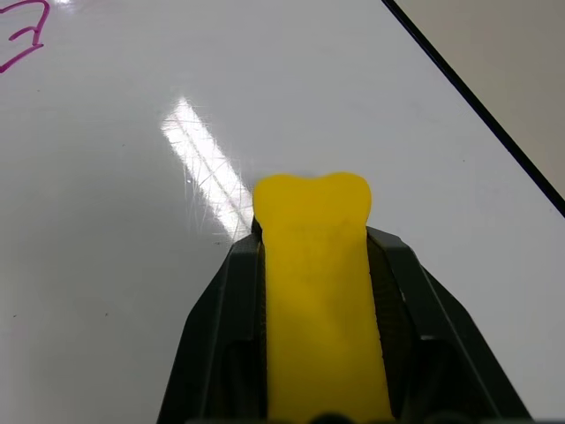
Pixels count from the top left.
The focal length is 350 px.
the point at column 418, row 207 depth value (mm): 117
range offset the point at column 100, row 187 behind the point at column 267, row 327 (mm): 34
distance from camera to the point at column 463, row 168 (mm): 124
sensor-to-point at column 225, row 225 distance (mm): 111
d(the point at column 418, row 207, the point at column 100, row 187) (mm): 104
the point at column 359, row 319 distance from lens (mm): 79
the point at column 152, row 74 depth estimate (mm): 125
